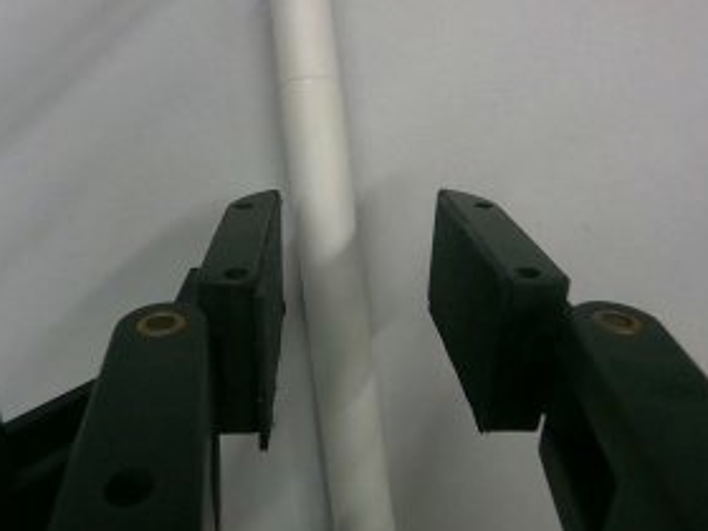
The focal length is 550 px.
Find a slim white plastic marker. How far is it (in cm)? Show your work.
Position in the image: (329, 286)
Edge pixels: (298, 265), (361, 257)
Size in the image = √((361 - 298)² + (265 - 257)²) = 64 px
Actual size ≈ 1.3 cm
Distance from the camera = focal length × actual size / size in the image = 550 × 1.3 / 64 = 11.2 cm
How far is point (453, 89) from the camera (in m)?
0.127
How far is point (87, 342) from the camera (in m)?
0.117
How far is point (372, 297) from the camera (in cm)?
12.4
